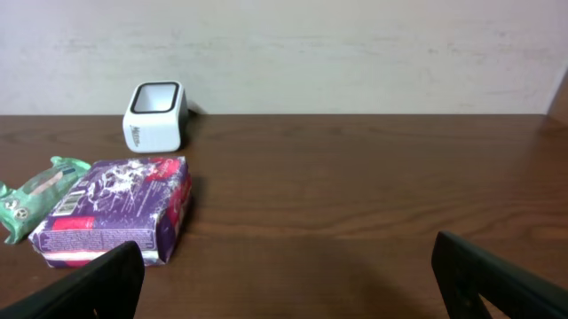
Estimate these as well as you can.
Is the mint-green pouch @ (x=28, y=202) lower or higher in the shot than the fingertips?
Higher.
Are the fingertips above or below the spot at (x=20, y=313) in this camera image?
Above.
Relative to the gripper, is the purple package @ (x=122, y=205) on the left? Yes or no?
Yes.
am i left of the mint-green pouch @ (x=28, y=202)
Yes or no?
No.
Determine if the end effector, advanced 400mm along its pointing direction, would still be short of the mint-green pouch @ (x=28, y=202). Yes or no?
No.
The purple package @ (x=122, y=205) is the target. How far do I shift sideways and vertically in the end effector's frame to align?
6.2in to the left / 3.4in down.
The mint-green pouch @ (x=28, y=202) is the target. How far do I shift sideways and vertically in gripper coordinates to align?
11.1in to the left / 4.2in down.
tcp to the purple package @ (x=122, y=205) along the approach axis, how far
About 6.4in.
